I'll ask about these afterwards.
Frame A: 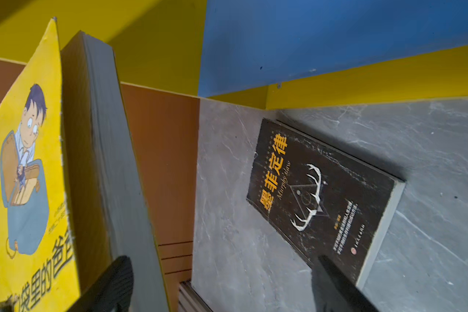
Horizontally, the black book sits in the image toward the right.
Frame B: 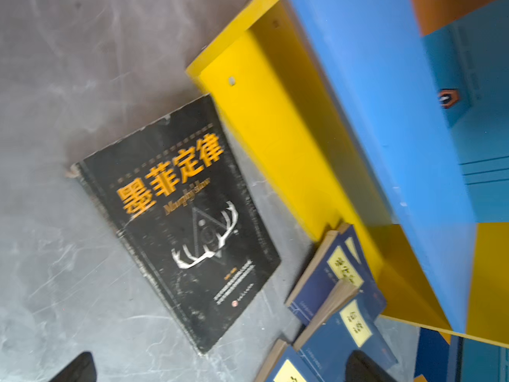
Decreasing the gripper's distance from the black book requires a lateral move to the left.
